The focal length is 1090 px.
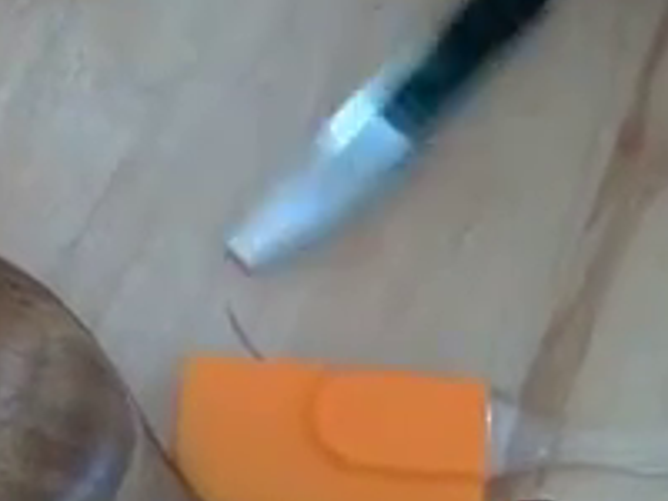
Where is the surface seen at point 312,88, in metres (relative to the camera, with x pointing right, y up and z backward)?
(-0.005, 0.035, -0.242)

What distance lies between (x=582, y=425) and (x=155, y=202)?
100mm

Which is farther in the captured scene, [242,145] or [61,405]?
[242,145]

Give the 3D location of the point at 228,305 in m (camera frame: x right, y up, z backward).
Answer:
(-0.022, -0.011, -0.218)

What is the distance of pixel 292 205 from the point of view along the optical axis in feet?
0.76

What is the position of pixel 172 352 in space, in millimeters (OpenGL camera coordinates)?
(-32, -20, -212)

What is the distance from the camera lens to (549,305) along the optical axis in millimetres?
235

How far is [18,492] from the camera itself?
17.6 cm

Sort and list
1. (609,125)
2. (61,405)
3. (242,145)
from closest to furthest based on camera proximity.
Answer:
(61,405)
(242,145)
(609,125)

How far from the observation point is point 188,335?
214 millimetres

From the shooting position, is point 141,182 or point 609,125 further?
point 609,125

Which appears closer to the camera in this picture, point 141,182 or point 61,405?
point 61,405

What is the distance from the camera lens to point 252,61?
0.24 m

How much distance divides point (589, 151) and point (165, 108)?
0.314 ft

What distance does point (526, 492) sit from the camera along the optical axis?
0.22m

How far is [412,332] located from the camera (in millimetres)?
226

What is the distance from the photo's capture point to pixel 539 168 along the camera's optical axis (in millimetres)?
248

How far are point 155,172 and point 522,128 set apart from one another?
3.29 inches

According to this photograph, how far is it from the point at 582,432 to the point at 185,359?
0.273ft

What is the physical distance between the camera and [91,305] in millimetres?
212

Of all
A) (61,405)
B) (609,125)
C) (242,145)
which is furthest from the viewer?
(609,125)

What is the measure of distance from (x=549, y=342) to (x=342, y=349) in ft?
0.15

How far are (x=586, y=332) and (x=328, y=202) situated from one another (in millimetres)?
61
